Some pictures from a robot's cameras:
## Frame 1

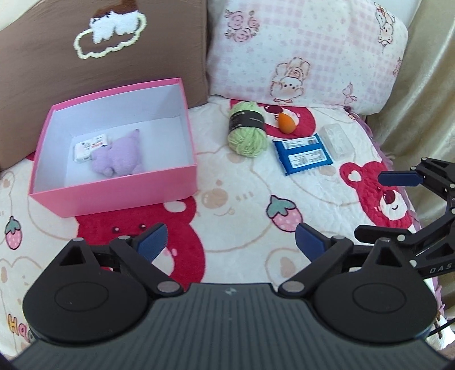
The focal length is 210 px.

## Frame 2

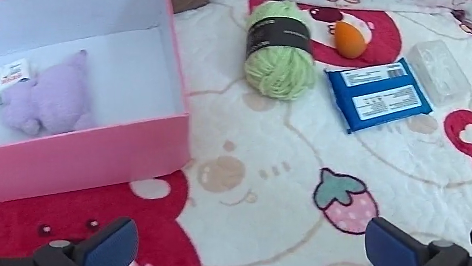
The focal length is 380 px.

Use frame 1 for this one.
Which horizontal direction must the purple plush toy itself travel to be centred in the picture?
right
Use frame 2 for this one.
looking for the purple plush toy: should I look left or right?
left
